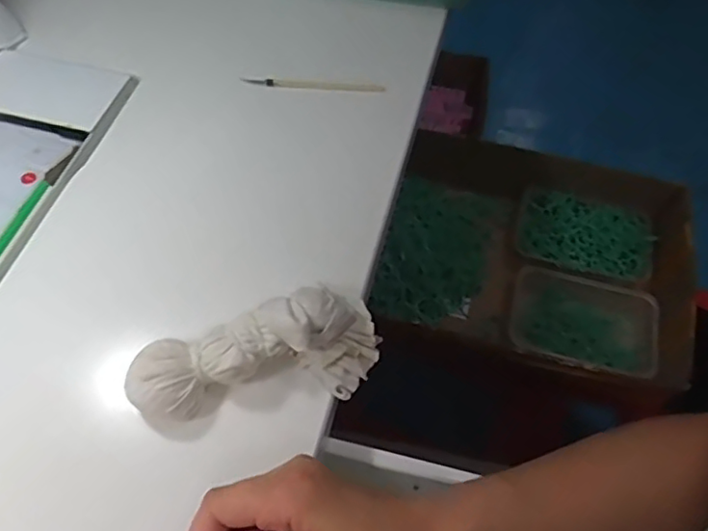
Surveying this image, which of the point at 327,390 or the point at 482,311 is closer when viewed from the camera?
the point at 327,390

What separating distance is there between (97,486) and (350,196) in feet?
1.453

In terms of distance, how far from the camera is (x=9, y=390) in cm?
70.0

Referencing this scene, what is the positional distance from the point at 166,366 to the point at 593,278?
534 mm

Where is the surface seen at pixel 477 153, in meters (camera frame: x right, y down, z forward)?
(0.159, -0.144, 0.780)

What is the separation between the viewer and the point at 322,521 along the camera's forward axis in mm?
286

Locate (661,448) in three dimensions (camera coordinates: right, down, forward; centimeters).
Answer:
(17.5, 10.4, 34.1)

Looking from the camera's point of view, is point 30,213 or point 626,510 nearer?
point 626,510

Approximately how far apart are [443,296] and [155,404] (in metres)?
0.428

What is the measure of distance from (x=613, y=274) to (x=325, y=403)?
1.533ft

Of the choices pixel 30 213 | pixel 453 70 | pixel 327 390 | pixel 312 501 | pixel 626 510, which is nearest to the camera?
pixel 312 501

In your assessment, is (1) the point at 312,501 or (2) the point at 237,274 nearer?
(1) the point at 312,501

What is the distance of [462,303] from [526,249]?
107mm

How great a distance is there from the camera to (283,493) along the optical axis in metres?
0.292

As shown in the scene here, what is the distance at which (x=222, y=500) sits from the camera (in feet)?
0.975

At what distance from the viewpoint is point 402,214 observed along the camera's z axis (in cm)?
77.2

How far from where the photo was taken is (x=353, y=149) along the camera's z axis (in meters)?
0.685

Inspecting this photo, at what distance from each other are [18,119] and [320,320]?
1.136 ft

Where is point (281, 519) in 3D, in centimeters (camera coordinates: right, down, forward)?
(-3.4, 12.0, 28.9)

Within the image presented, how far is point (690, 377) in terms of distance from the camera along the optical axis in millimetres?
595

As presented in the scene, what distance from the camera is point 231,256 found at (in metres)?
0.765

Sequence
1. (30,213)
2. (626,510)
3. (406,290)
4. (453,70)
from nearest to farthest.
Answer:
(626,510) → (30,213) → (406,290) → (453,70)

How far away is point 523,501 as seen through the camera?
0.313 m
